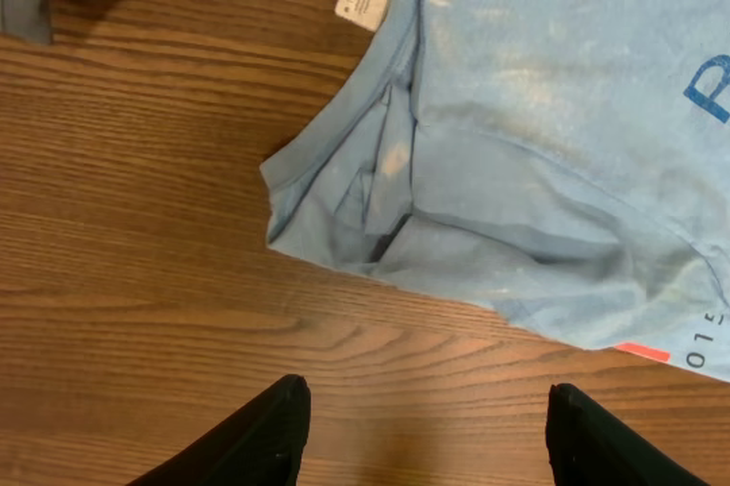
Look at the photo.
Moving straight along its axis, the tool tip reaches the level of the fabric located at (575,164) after 17.4 cm.
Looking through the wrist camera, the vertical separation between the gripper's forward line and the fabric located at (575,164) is 0.3 cm up.
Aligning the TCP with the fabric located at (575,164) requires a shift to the right.
